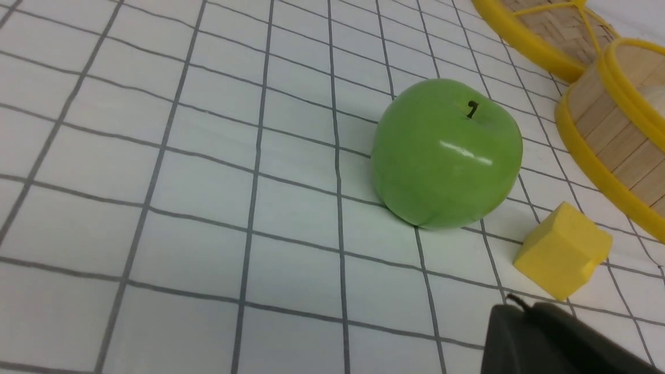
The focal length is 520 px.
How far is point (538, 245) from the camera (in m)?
0.287
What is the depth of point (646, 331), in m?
0.307
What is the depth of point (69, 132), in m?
0.245
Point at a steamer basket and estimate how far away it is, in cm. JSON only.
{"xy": [626, 145], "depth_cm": 38.2}
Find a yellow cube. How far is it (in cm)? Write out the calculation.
Location: (564, 249)
Opposite edges: (537, 284), (588, 219)
Span in the image = √((588 - 537)² + (284 - 219)²) = 83 px
True span ≈ 4.6 cm
Depth = focal length · true span / span in the image = 520 · 4.6 / 83 = 28.8 cm
